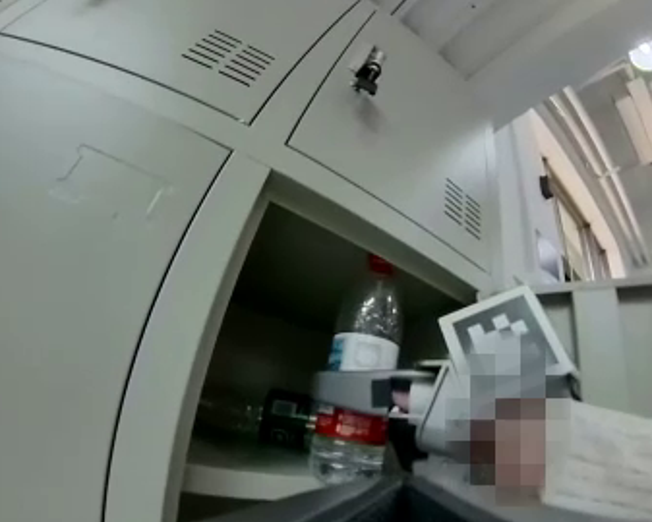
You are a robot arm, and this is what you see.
is point x=542, y=439 nearer to camera compared to point x=573, y=213
yes
Which sits further from the lens, point x=271, y=159 or point x=502, y=68? Tell me briefly.
I'd go with point x=502, y=68.
Give me the depth of point x=498, y=453. No need to be exact. Tell me briefly.
Point x=498, y=453 sits about 5 in away.
Point x=120, y=362 — depth? No need to be exact. Tell me briefly.
Roughly 5 in.
Quick sanity check: point x=585, y=256 more than 70 in out from the camera?
yes
Any idea how far point x=542, y=439 is from point x=120, y=362? No need to be exact. Tell me briefly.
Approximately 9 in.
